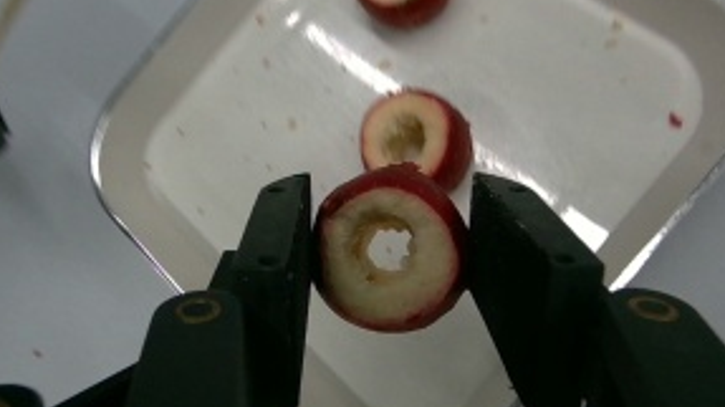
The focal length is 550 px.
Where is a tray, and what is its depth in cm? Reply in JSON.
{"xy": [592, 59], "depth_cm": 15.4}
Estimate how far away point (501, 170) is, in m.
0.155
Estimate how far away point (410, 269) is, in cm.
8.2
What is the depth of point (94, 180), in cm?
17.4
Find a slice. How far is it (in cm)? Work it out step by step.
Location: (392, 299)
Edges: (391, 165), (391, 329)
Apparent size = 329 - 165 = 164 px
Physical size ≈ 2.5 cm
Distance = focal length × physical size / apparent size = 550 × 2.5 / 164 = 8.4 cm
